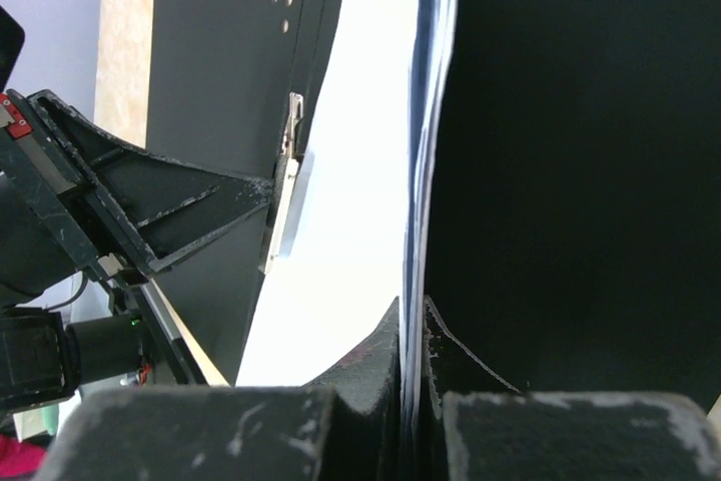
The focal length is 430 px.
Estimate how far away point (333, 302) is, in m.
0.248
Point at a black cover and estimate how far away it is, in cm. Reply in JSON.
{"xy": [641, 182], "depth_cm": 13.8}
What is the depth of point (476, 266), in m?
0.176
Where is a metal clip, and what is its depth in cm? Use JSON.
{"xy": [287, 162], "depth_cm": 25.5}
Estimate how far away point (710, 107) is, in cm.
12.4
